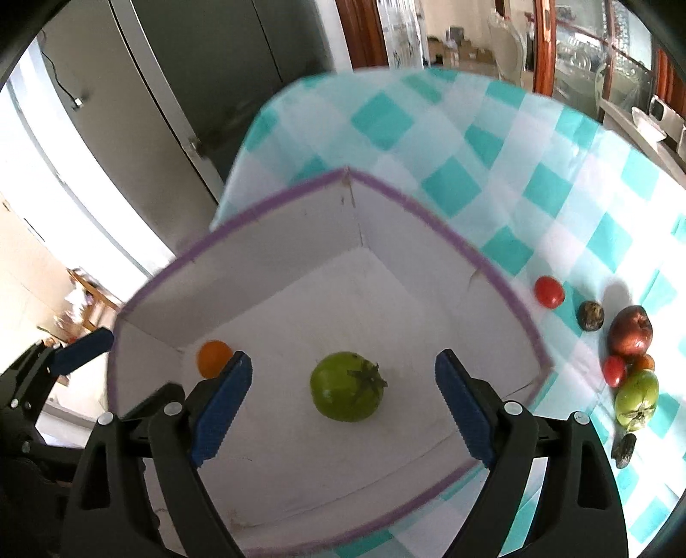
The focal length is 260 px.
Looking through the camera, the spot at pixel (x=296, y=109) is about 0.271 m away.
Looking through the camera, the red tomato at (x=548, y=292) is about 0.258 m away.
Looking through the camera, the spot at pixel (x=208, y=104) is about 0.430 m away.
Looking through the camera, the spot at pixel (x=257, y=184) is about 0.315 m away.
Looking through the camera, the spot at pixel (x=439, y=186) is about 0.322 m away.
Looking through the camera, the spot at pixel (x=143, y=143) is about 0.498 m away.
